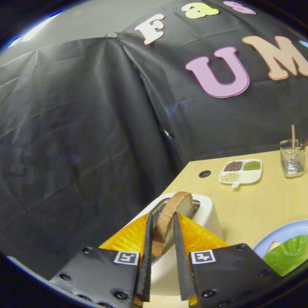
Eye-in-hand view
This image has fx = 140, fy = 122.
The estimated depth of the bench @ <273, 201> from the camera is 10.2 inches.
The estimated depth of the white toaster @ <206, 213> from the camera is 6.7 inches.
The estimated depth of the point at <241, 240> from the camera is 8.2 inches.
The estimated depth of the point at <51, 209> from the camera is 17.2 inches.
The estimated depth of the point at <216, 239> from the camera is 3.0 inches.
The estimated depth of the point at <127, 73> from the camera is 30.9 inches.
